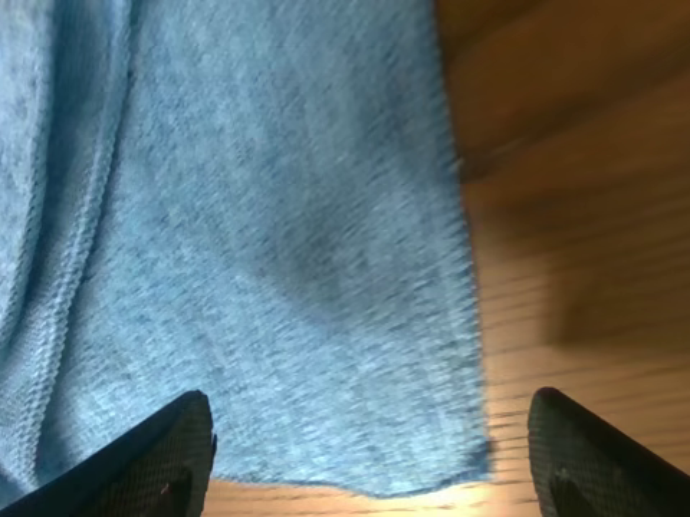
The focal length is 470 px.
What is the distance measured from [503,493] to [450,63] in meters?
0.11

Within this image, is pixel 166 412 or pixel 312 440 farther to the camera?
pixel 312 440

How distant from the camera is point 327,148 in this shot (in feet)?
0.36

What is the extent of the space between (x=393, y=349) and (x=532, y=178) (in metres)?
0.05

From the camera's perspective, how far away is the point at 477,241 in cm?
10.5

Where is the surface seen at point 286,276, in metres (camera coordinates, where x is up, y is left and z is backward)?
(-0.005, 0.015, -0.124)

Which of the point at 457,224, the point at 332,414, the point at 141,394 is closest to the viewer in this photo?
the point at 457,224

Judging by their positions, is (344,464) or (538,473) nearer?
(538,473)

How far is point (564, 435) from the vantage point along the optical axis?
0.256 feet

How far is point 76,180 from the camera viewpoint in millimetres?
128

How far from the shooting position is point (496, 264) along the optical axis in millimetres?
106

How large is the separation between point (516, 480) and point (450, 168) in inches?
3.25

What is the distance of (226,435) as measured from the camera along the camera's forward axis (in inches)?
5.71

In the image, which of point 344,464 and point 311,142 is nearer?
point 311,142

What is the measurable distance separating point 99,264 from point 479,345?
11.1 centimetres

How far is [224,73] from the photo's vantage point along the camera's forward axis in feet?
0.37

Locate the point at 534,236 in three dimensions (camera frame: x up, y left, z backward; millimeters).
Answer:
(5, -42, -101)

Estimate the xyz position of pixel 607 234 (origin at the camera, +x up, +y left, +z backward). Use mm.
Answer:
(5, -56, -96)

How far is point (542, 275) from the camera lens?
103 millimetres

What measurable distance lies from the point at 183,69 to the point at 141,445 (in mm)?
87

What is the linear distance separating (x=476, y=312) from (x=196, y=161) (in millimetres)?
81

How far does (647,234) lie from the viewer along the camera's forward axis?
0.09m

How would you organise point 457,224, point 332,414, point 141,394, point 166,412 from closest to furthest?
point 166,412
point 457,224
point 332,414
point 141,394
